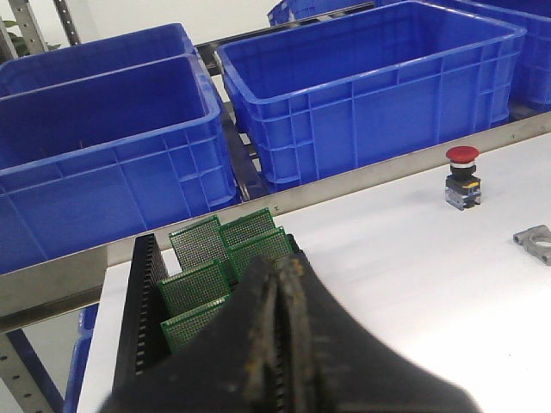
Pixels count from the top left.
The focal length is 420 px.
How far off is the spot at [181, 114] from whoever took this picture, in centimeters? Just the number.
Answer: 80.5
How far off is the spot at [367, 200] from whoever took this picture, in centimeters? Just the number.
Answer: 61.8
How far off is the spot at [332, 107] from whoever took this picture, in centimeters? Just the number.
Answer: 57.4
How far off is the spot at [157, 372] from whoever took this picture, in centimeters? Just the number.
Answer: 6.2
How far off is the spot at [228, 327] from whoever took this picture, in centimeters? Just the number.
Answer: 7.7
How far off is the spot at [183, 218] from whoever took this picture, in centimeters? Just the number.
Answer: 59.6
